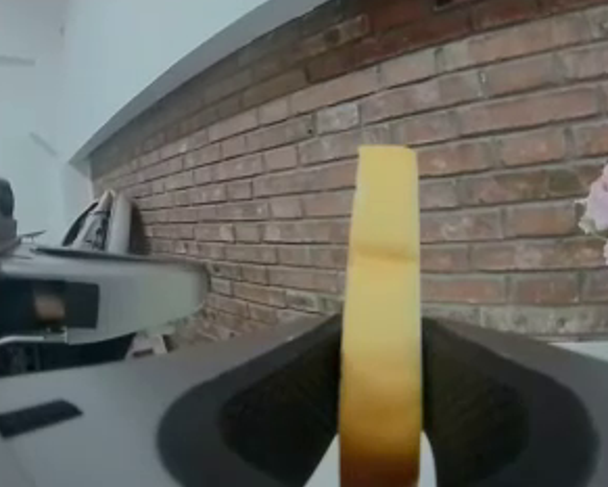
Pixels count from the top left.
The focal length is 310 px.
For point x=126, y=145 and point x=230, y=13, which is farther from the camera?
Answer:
Point x=126, y=145
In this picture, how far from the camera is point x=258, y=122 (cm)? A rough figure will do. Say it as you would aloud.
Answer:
Seventy-six centimetres
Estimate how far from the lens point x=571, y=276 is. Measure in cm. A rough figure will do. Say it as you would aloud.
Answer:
Thirty-nine centimetres
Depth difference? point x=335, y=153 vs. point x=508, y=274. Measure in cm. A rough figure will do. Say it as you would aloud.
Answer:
Seventeen centimetres
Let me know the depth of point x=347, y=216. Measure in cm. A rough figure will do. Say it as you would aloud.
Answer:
Sixty-five centimetres
